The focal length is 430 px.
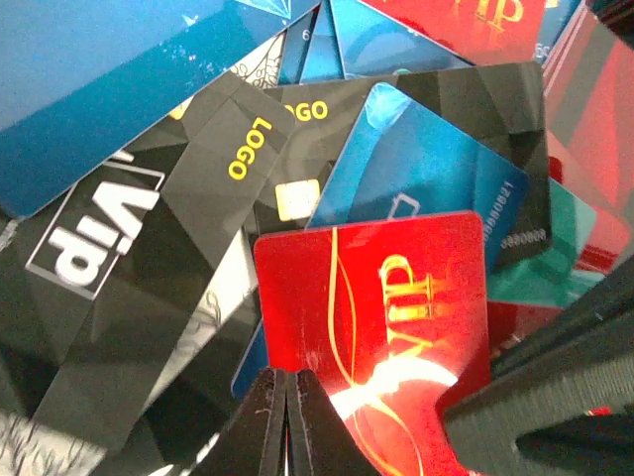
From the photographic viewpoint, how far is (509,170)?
0.124 meters

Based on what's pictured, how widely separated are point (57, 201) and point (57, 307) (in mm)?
22

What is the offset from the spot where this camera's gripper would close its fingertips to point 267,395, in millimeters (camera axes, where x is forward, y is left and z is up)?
(-18, 3, 6)

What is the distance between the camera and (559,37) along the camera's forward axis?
0.138 m

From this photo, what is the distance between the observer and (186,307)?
0.094 m

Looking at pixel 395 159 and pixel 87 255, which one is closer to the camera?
pixel 87 255

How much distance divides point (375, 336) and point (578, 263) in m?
0.081

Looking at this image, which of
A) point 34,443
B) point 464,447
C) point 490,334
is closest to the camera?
point 34,443

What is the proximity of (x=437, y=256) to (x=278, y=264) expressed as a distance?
0.038 meters

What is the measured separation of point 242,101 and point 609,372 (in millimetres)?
92

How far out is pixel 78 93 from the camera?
8.2 cm

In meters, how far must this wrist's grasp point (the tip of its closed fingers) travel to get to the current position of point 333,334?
0.018

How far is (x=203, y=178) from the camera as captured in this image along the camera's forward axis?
3.68 inches

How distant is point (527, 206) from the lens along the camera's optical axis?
0.129 metres

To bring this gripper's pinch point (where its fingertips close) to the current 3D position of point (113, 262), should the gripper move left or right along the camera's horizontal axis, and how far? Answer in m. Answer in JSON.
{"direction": "left", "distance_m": 0.037}

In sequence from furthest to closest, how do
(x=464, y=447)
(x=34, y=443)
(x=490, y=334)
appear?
1. (x=490, y=334)
2. (x=464, y=447)
3. (x=34, y=443)

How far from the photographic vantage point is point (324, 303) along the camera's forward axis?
104 millimetres

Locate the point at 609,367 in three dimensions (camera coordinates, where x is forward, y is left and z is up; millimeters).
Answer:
(85, -55, -24)

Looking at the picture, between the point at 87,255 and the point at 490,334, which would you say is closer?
the point at 87,255

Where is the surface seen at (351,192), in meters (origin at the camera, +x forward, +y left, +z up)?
(0.107, -0.008, 0.011)

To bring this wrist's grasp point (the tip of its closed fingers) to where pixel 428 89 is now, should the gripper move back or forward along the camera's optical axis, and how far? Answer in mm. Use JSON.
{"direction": "forward", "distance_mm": 18}

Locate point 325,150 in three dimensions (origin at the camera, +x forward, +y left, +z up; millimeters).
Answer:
(104, -2, 21)

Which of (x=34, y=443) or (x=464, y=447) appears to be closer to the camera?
(x=34, y=443)

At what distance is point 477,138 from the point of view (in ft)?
0.392

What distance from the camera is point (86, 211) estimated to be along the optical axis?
0.085m

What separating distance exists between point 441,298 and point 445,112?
0.048 m

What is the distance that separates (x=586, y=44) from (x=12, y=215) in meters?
0.169
